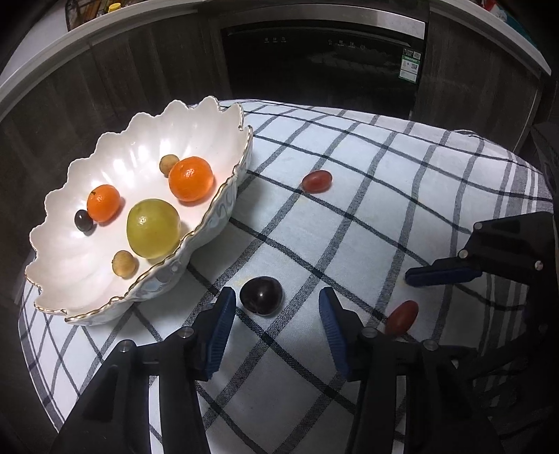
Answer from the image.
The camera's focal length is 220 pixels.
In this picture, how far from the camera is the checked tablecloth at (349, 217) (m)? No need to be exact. around 0.18 m
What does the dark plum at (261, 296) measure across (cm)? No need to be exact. around 3 cm
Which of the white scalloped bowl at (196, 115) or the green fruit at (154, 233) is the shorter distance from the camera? the green fruit
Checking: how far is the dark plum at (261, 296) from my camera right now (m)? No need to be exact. around 0.13 m
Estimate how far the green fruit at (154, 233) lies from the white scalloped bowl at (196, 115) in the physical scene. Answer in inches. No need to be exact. around 7 in
